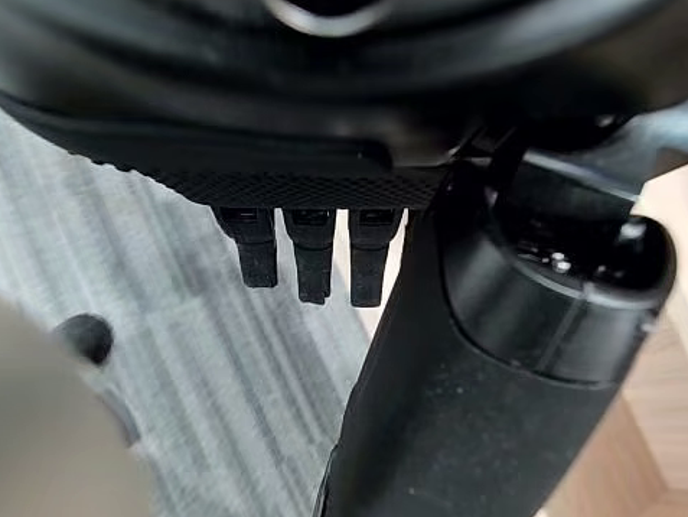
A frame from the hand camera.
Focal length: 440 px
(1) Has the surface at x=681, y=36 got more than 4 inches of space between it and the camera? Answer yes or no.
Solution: no
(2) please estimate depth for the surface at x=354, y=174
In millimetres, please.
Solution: approximately 68 millimetres
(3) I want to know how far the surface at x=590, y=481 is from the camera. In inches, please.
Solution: approximately 23.1 inches
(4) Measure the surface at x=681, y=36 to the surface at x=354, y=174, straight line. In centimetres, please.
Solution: approximately 4.1 centimetres
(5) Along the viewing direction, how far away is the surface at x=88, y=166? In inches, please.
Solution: approximately 23.8 inches
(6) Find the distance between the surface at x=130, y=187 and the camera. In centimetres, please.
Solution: approximately 61.1 centimetres
